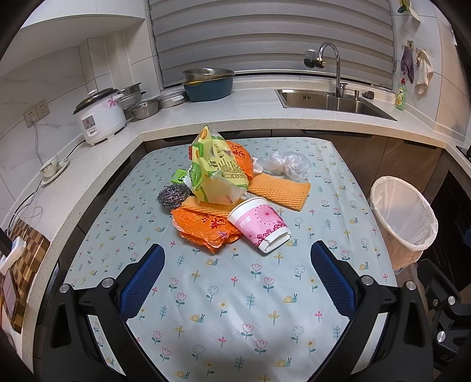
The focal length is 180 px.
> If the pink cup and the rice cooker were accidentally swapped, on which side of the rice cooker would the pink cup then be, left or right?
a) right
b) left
b)
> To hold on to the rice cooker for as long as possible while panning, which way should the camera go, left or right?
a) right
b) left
b)
